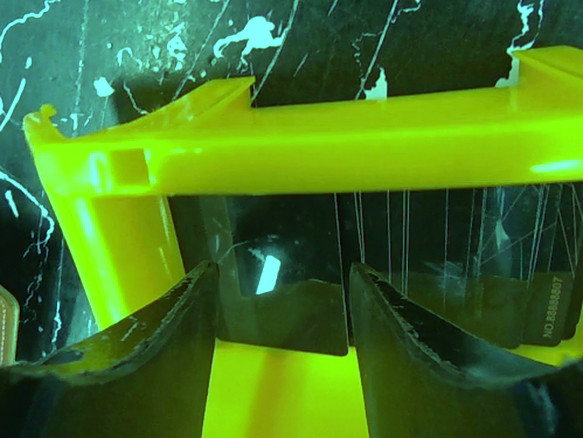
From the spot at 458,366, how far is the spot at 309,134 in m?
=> 0.050
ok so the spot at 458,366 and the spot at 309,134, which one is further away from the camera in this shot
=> spot at 309,134
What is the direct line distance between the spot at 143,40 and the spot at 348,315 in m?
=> 0.119
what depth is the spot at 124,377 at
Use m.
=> 0.065
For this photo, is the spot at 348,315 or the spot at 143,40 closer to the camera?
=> spot at 143,40
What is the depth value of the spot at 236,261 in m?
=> 0.168
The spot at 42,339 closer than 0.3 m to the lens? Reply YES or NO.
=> YES
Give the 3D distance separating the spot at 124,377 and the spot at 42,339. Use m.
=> 0.172
